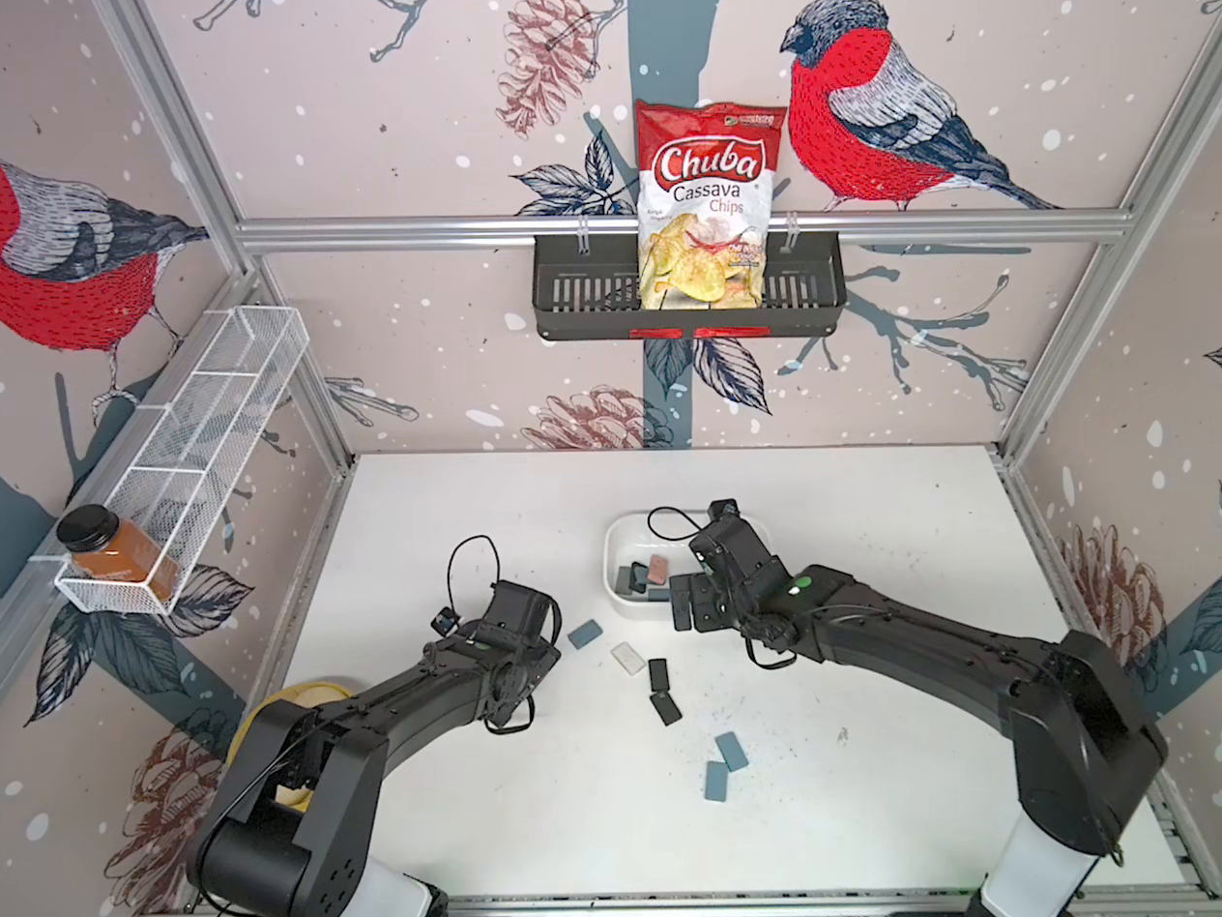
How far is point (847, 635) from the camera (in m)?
0.589
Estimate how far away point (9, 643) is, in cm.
58.6
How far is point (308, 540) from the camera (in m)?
1.176
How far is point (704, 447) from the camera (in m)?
1.278
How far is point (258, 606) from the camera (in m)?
1.025
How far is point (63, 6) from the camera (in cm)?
69.6
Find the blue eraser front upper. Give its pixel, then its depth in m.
(732, 752), 0.893 m
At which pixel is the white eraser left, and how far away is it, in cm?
(625, 656), 97.6 cm
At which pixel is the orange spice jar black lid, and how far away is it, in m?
(101, 543), 0.602 m
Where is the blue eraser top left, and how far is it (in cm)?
(588, 631), 99.8 cm
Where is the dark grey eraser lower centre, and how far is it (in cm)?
(665, 708), 92.5 cm
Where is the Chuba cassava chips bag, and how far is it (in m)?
(705, 172), 0.865 m
